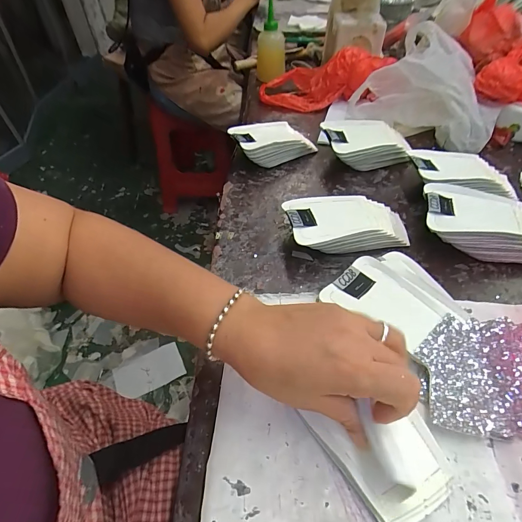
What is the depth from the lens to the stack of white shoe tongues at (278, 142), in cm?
57.3
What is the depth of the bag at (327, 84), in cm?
68.7
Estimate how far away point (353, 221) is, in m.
0.41
